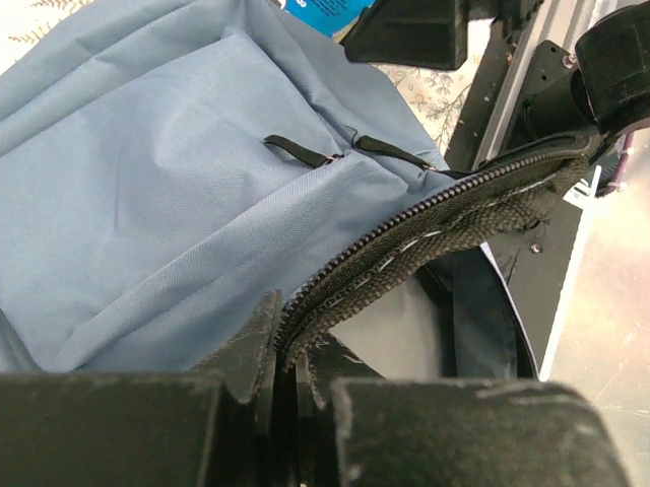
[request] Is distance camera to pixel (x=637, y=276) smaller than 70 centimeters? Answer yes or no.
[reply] Yes.
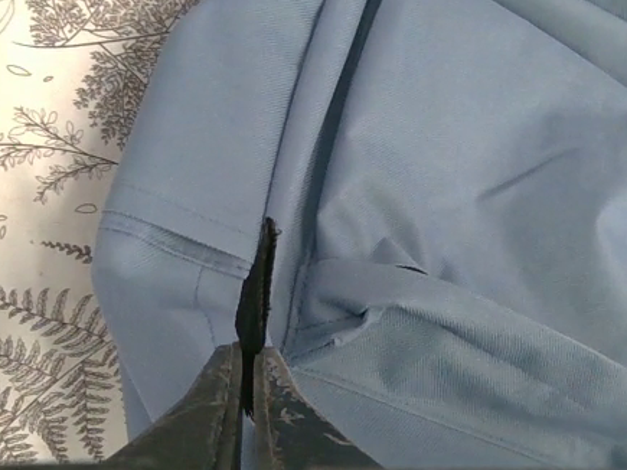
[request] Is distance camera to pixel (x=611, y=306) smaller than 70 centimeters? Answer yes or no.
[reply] Yes.
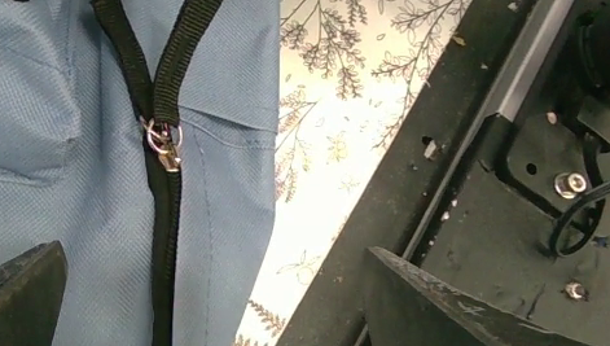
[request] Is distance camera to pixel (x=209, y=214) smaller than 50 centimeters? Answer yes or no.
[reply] Yes.
